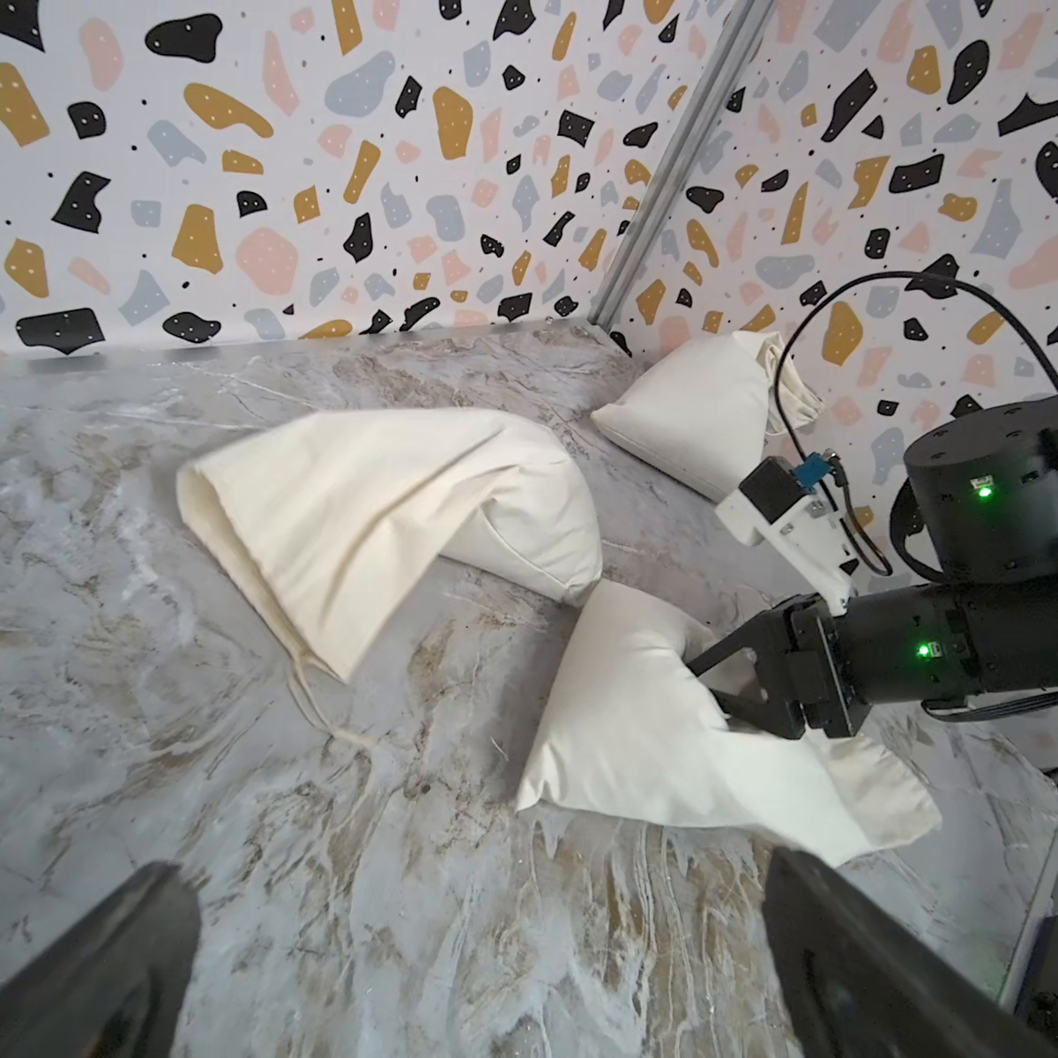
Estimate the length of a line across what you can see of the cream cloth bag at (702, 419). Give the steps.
Actual size ≈ 16.9 cm
Edge pixels: (648, 463), (775, 362)
Size in pixels = √((775 − 648)² + (463 − 362)²) = 162 px
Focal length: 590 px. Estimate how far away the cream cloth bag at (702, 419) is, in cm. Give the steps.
Depth = focal length × actual size ÷ size in pixels = 590 × 16.9 ÷ 162 = 61.5 cm
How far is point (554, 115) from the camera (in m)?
0.59
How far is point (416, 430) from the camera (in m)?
0.42
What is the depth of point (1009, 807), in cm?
53.0
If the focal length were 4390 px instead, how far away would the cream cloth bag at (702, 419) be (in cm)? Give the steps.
Depth = focal length × actual size ÷ size in pixels = 4390 × 16.9 ÷ 162 = 458.0 cm
